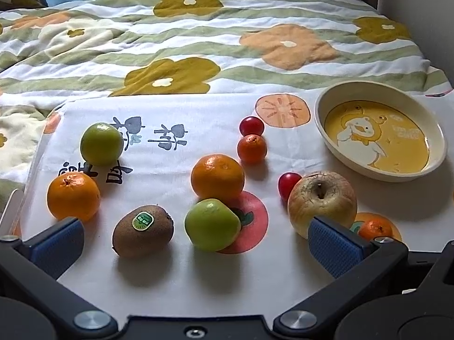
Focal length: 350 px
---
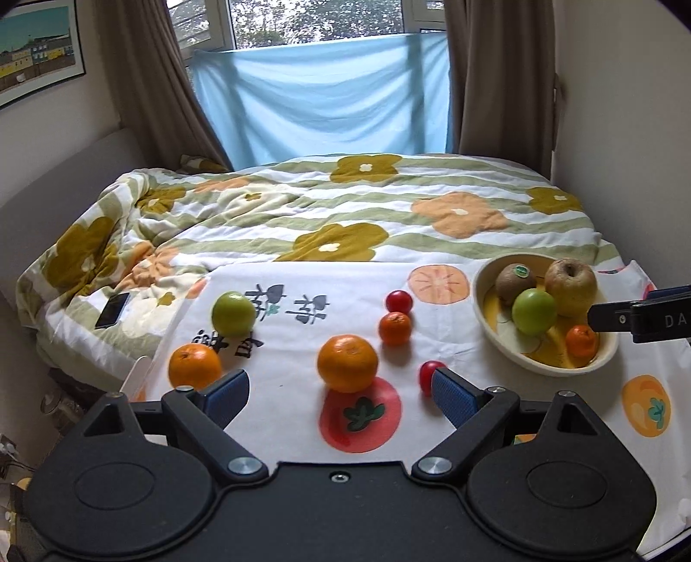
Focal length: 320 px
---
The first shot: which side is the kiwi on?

left

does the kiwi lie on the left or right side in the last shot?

right

